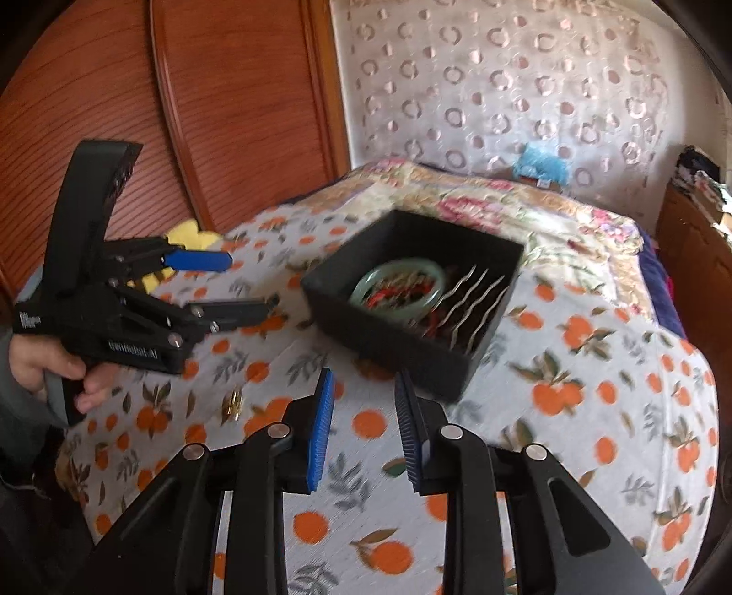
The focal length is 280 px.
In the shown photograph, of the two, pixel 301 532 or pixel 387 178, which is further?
pixel 387 178

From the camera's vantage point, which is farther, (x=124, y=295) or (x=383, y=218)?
(x=383, y=218)

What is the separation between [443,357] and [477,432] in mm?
61

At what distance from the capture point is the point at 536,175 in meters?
1.384

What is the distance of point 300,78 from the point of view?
0.874 m

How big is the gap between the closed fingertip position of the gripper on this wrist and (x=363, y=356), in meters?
0.075

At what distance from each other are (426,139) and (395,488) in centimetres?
213.1

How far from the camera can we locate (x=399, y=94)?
1580 mm

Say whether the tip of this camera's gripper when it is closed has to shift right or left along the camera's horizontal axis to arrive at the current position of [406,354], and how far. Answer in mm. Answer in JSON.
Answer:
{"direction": "right", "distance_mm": 23}

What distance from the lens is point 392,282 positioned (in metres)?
0.236

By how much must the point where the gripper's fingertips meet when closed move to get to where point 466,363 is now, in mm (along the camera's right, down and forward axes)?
(50, -9, 5)

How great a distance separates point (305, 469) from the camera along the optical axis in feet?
0.206

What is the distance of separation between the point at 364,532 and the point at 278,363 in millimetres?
140

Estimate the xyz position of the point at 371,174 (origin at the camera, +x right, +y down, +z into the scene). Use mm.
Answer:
(31, -630, 1216)

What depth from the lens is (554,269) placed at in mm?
668

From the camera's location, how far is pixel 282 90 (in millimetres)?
836

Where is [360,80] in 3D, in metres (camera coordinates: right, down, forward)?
(-0.029, -1.715, 1.609)

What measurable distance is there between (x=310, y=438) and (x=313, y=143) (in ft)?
4.302

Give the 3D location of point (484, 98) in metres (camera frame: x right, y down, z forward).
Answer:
(0.775, -1.361, 1.325)

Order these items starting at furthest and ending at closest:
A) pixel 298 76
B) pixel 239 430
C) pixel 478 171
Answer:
pixel 478 171 → pixel 298 76 → pixel 239 430

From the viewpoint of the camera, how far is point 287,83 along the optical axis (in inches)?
32.97

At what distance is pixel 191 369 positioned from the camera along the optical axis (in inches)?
8.55

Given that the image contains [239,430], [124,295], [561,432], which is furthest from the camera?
[239,430]

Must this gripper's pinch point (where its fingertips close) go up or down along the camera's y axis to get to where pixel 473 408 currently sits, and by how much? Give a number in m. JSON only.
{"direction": "down", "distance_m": 0.029}

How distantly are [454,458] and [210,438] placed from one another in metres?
0.179

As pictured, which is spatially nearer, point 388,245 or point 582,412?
point 582,412

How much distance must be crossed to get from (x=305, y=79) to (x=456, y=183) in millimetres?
831
